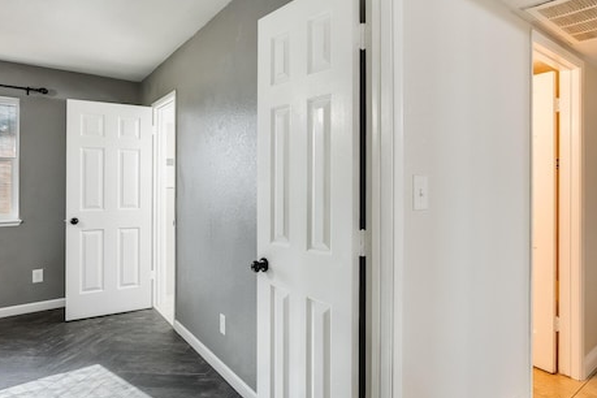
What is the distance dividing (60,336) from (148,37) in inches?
103

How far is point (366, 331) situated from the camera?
1388 mm

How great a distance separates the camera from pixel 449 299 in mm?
1503

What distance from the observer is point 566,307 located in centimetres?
241

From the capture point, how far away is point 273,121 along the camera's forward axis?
1706 millimetres

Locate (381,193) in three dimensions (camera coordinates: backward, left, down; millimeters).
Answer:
(-1303, -293, -21)

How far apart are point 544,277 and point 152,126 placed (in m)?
3.83

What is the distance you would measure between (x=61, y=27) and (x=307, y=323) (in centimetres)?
293

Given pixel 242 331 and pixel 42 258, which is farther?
pixel 42 258

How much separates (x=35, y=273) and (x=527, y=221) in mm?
4518

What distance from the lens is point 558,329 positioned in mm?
2470

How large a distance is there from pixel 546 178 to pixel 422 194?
1.67m

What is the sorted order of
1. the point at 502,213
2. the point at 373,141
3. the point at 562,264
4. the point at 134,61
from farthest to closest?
the point at 134,61 > the point at 562,264 > the point at 502,213 > the point at 373,141

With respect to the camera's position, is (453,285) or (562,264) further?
(562,264)

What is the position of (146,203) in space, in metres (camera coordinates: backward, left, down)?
(-4.17, 1.55, 0.04)

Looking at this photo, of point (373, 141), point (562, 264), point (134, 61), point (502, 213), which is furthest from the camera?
point (134, 61)

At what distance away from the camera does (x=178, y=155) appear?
3.43 metres

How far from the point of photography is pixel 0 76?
3916mm

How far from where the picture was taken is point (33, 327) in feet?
12.4

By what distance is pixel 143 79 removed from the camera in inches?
174

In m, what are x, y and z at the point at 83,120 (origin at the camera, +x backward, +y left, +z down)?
(-3.87, 2.02, -0.76)

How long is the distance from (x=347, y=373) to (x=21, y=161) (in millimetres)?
4077
